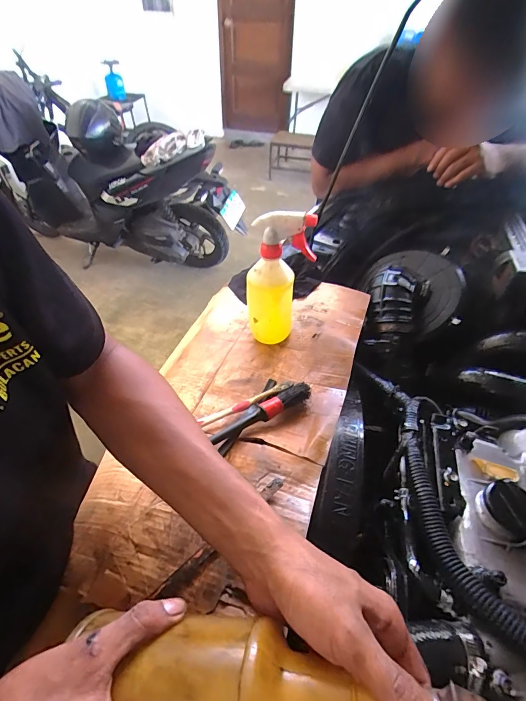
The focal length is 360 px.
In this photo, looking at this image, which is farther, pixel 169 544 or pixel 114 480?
pixel 114 480

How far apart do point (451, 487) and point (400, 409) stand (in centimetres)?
13.3

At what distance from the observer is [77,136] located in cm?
195.1

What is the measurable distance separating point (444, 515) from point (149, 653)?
330 mm

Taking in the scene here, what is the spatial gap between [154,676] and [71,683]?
0.164 ft

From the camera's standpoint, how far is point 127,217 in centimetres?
212.3

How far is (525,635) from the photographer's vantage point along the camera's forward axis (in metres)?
0.324

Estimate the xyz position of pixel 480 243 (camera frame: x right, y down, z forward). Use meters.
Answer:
(0.496, -0.244, 0.816)

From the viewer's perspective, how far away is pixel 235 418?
484 millimetres

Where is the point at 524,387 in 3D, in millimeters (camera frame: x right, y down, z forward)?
(445, 63, 608)

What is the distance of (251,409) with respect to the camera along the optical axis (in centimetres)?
48.7

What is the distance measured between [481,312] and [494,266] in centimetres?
11.5

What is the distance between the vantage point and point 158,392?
34.7 cm

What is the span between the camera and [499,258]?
28.47 inches

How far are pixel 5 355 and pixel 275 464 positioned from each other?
288mm

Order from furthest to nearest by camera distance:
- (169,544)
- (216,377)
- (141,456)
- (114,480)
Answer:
(216,377)
(114,480)
(169,544)
(141,456)

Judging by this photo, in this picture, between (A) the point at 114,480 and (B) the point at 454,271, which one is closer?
(A) the point at 114,480

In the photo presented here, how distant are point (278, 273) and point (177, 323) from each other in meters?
1.758

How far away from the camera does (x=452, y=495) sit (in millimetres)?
430

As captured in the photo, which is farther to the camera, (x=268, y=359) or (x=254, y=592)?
(x=268, y=359)

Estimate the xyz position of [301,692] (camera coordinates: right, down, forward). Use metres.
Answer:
(0.025, 0.218, 0.228)

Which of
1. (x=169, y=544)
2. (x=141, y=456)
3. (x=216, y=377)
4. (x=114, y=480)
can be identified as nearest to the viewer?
(x=141, y=456)

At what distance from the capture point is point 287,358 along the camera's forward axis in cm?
57.7
